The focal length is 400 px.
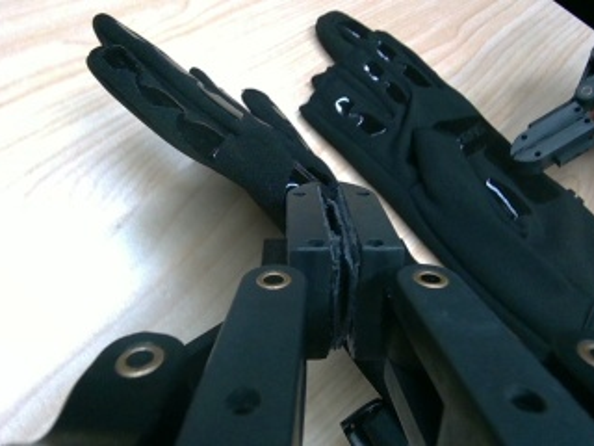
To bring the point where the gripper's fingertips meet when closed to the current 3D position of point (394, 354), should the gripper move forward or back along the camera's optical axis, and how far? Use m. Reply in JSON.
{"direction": "back", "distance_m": 0.035}

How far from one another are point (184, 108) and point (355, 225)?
8.8 cm

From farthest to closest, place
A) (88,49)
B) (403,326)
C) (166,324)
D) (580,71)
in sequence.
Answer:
(580,71) → (88,49) → (166,324) → (403,326)

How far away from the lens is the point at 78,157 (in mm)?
177

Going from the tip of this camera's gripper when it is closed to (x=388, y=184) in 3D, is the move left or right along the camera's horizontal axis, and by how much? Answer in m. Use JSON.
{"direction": "right", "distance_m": 0.037}

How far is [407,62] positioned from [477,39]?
0.097m

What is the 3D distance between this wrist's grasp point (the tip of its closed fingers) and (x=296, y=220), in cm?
1.8

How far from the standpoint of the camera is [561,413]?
4.5 cm

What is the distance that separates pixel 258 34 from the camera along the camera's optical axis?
24.6 centimetres

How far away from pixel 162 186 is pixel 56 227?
45 millimetres

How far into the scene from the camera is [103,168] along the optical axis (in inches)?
6.98

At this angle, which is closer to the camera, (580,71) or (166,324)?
(166,324)

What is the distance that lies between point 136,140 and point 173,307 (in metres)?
0.083

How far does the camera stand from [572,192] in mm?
240

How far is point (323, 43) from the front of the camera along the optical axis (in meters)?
0.253

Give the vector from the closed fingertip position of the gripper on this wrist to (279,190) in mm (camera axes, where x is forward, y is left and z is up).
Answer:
(20, 16, 13)

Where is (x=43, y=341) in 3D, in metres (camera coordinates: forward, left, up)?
(0.140, 0.088, -0.041)

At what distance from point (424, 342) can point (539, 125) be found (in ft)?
0.655

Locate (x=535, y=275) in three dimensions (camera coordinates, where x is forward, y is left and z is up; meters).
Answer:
(0.197, -0.118, -0.026)

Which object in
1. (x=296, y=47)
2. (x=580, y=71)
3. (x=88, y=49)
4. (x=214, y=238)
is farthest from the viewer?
(x=580, y=71)

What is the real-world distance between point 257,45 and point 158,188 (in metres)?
0.116

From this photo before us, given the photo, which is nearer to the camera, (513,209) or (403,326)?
(403,326)

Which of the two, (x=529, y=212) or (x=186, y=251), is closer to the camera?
(x=186, y=251)

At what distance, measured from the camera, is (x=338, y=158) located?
0.695 ft

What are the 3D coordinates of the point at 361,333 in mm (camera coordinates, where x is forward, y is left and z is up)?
(87, -14, -24)

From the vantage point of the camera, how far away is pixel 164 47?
222 mm

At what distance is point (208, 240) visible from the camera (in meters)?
0.173
